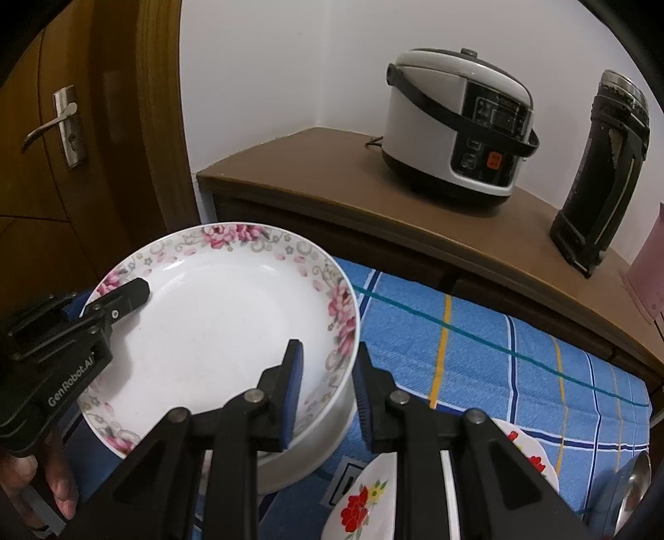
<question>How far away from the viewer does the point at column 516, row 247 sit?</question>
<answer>Estimated at 0.244 metres.</answer>
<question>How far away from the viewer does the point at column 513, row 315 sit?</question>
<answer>Estimated at 0.241 metres.</answer>
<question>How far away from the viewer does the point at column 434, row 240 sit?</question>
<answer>Estimated at 0.243 metres.</answer>
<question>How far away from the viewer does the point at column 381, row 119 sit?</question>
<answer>Estimated at 0.509 metres.</answer>
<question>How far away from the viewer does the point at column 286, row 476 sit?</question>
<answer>Estimated at 0.102 metres.</answer>
